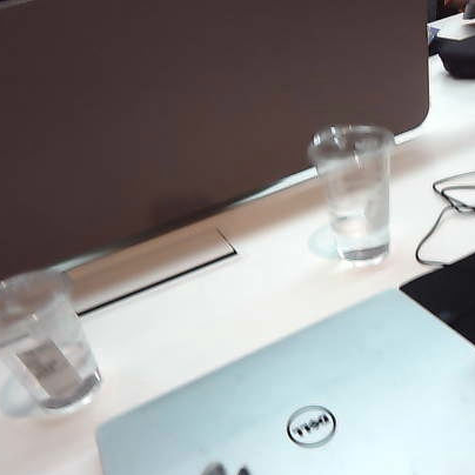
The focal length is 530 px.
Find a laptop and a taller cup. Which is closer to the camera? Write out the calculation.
Laptop: pixel (372, 426), depth: about 42.5 cm
Taller cup: pixel (348, 155), depth: about 59.0 cm
Compare the depths: 42.5 < 59.0
Answer: laptop
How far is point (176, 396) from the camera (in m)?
0.495
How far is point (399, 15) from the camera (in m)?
0.801
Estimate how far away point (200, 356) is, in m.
0.568
